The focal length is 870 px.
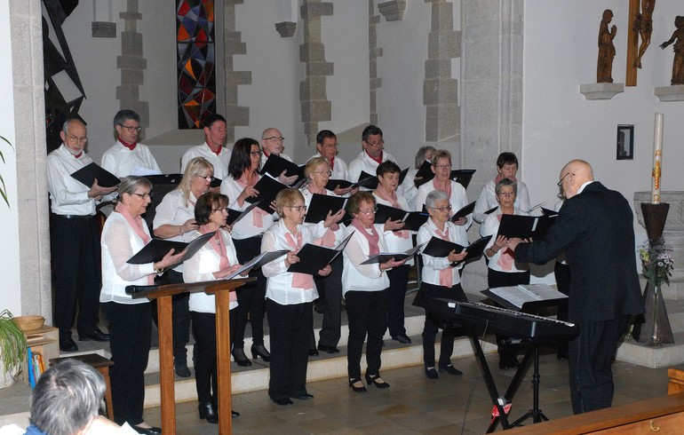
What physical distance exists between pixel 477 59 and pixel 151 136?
546 cm

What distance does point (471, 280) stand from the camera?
7902 millimetres

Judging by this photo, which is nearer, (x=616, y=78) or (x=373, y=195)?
(x=373, y=195)

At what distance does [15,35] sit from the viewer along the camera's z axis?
499cm

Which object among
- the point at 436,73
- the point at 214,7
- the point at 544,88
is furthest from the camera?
the point at 214,7

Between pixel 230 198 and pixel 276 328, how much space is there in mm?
1038

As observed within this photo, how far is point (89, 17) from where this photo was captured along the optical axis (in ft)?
36.6

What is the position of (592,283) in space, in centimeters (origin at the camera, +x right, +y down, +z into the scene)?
(132, 35, 456)

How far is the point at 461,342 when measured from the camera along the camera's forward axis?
6.99 metres

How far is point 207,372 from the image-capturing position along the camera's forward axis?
513cm

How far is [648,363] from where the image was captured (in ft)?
22.3

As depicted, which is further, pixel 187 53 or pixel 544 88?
pixel 187 53

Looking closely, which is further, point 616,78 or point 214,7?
point 214,7

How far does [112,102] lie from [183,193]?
20.7 ft

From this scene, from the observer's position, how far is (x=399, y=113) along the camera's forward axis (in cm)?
1029

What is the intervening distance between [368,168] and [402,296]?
140 centimetres

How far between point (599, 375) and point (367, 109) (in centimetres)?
719

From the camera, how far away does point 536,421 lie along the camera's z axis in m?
4.77

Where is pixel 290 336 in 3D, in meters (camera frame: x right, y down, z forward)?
(-0.33, 0.76, 5.55)

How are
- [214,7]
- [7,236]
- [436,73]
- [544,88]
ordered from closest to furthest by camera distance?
[7,236] < [544,88] < [436,73] < [214,7]

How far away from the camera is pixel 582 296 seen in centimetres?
459

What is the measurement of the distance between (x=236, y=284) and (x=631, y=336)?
401 cm

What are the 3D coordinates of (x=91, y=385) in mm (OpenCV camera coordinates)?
(-709, 475, 2447)
